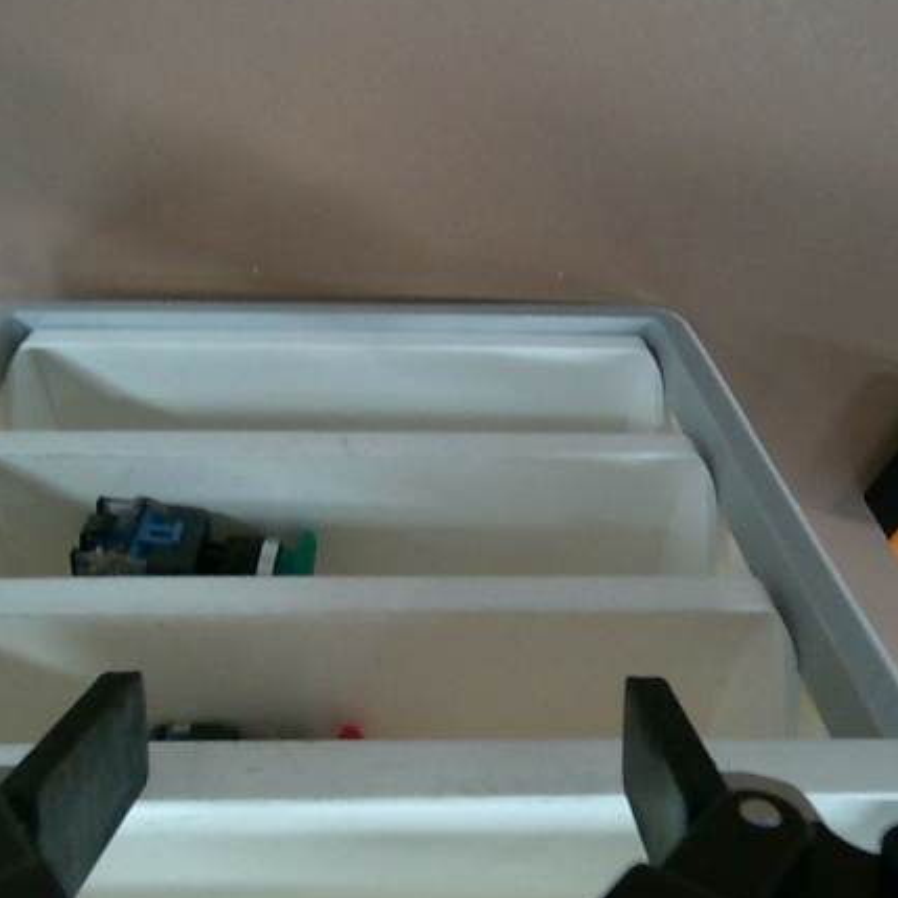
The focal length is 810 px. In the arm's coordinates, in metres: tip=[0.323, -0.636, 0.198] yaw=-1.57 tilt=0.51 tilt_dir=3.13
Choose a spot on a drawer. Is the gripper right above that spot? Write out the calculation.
Drawer: pixel (390, 806)
Going straight down, the gripper lands at: (410, 283)
Offset right in the image ≈ 0.001 m
Offset up in the image ≈ -0.006 m
Image right, in the arm's axes = (cos(yaw), sin(yaw)) = (cos(-1.57), sin(-1.57)) = (0.001, -1.000)
Image up, in the arm's axes = (-sin(yaw), cos(yaw)) = (1.000, 0.001)
Move = offset right × image right + offset up × image up = 0.001 × (0.001, -1.000) + (-0.006) × (1.000, 0.001) = (-0.006, -0.001) m
Target = tip + move = (0.323, -0.636) + (-0.006, -0.001) = (0.317, -0.637) m
Length of the move = √((-0.006)² + (-0.001)²) = 0.006 m
Lined up (within 0.02 m)? 0.006 < 0.02, so yes
